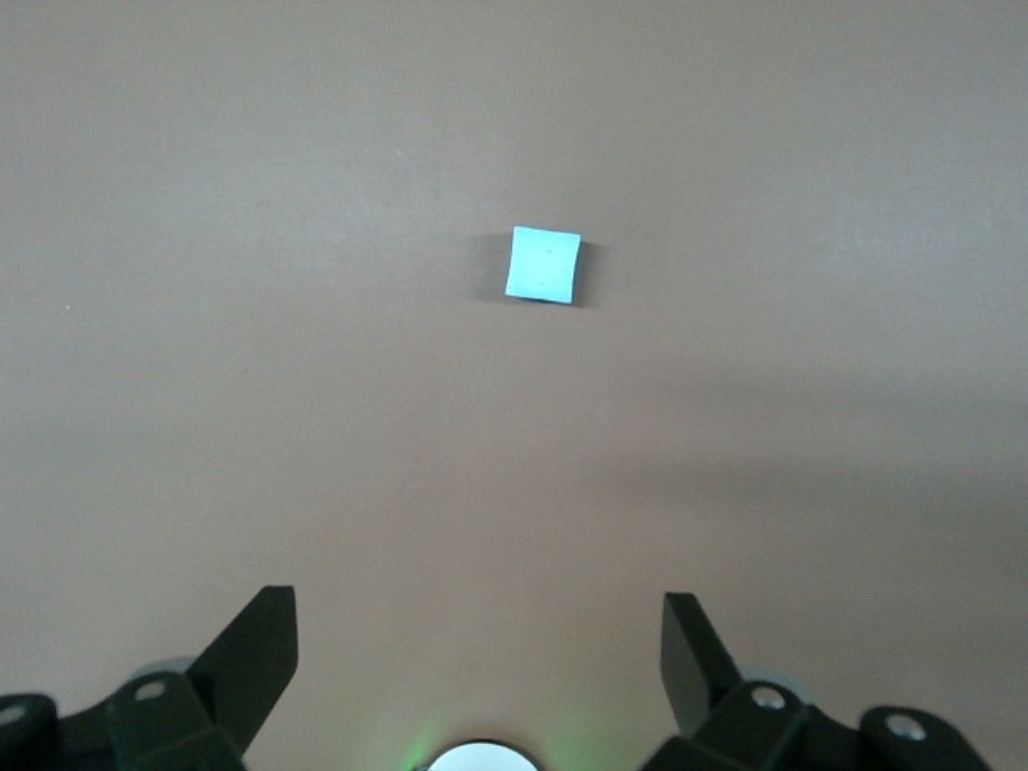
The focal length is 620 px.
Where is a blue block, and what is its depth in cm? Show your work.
Position in the image: (543, 256)
Endpoints: (538, 300), (547, 231)
Size in the image = √((547 − 538)² + (300 − 231)²) = 70 px
Actual size ≈ 6.1 cm
Distance = focal length × actual size / size in the image = 620 × 6.1 / 70 = 54.0 cm
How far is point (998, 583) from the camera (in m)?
0.644
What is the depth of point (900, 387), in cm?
61.5
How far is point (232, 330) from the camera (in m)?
0.639
